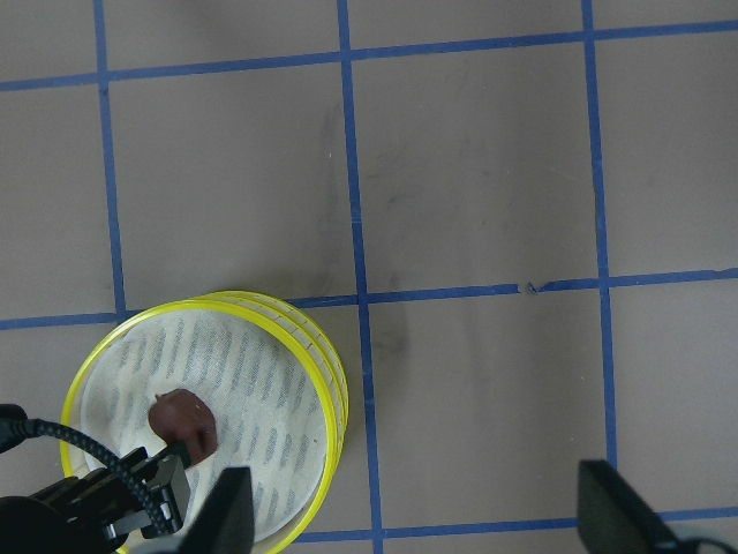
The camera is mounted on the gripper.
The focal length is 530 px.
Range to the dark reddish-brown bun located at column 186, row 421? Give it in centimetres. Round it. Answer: Close to 42 cm.
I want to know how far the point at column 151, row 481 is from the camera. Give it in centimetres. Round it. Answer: The point at column 151, row 481 sits about 33 cm away.
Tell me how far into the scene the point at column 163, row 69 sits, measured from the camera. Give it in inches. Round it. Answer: The depth is 21 in.
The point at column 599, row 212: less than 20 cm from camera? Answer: No.
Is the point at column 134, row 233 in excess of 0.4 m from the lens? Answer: Yes.
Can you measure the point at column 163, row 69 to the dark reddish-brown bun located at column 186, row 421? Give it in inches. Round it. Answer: Close to 13 in.
